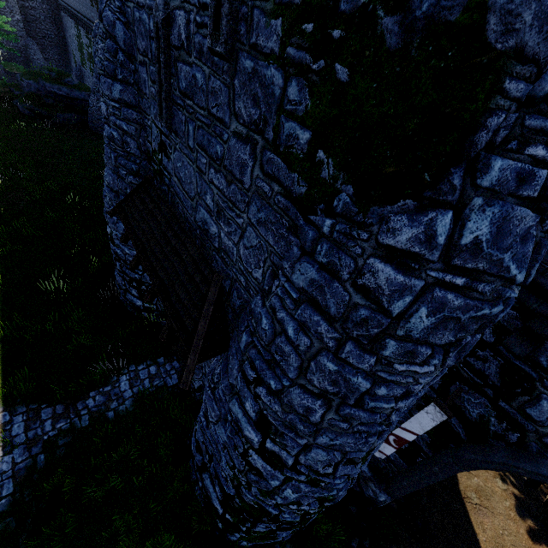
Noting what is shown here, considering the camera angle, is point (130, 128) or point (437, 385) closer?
point (437, 385)

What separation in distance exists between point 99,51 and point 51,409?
10.3m

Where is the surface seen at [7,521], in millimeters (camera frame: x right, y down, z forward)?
(-6358, 5909, 6531)

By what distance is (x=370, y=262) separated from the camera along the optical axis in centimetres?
259

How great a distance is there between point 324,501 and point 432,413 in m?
2.59

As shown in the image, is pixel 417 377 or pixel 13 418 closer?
pixel 417 377

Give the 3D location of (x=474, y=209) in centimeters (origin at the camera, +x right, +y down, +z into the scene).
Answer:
(155, -50, 211)

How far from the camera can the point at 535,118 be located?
1959mm

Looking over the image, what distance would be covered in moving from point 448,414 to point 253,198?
16.4 ft

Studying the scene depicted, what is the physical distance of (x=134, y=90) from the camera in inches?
280

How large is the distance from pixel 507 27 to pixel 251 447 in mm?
5837

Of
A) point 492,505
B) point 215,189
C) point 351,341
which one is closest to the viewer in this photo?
point 351,341

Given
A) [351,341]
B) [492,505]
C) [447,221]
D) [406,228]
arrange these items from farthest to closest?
1. [492,505]
2. [351,341]
3. [406,228]
4. [447,221]

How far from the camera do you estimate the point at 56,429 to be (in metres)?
8.12

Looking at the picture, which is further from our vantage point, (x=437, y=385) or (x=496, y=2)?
(x=437, y=385)

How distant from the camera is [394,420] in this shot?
3836 millimetres

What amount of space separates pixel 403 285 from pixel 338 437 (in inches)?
103

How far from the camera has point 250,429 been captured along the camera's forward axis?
4.61 m

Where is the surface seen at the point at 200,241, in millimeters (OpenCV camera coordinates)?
(-1634, -736, 6117)

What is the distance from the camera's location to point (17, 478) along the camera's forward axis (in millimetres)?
7137

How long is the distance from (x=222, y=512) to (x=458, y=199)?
863 cm

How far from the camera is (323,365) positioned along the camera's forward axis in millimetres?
3350

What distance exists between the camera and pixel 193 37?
14.0 feet
